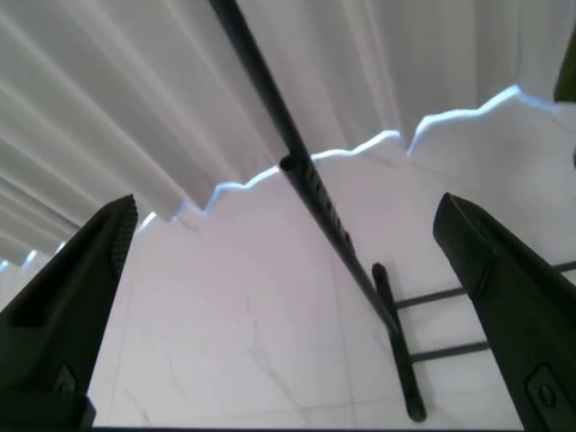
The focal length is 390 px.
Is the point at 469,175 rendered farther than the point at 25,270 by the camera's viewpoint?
No

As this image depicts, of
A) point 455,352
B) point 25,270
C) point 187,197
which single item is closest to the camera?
point 455,352

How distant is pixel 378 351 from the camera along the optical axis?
1.023 metres

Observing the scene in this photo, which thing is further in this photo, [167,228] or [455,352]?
[167,228]

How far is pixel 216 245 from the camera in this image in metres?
1.411

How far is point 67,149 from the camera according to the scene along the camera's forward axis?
1240 millimetres

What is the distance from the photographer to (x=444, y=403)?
0.914m

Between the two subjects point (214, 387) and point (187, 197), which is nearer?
point (214, 387)

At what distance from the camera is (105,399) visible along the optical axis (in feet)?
4.058

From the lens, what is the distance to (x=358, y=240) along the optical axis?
120.8cm

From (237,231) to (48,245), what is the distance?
0.937m

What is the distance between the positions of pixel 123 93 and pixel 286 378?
0.952m

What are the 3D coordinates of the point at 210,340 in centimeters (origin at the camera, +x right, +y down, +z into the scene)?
(-24.7, 39.4, 121.5)

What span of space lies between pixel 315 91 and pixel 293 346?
76.0 cm

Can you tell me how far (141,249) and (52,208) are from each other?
1.249 ft

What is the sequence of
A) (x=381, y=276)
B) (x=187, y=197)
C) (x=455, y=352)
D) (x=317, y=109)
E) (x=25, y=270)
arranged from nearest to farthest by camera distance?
1. (x=455, y=352)
2. (x=381, y=276)
3. (x=317, y=109)
4. (x=187, y=197)
5. (x=25, y=270)

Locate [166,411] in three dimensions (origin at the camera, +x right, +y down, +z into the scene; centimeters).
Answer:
(-36.9, 59.0, 114.0)

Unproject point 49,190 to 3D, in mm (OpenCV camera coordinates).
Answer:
(-898, -98, 1386)

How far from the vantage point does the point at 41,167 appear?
129.5 cm

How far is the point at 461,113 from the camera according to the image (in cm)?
129.9

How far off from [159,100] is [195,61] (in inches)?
7.65

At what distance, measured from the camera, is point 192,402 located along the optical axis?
1.126m

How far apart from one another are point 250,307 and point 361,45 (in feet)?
2.739
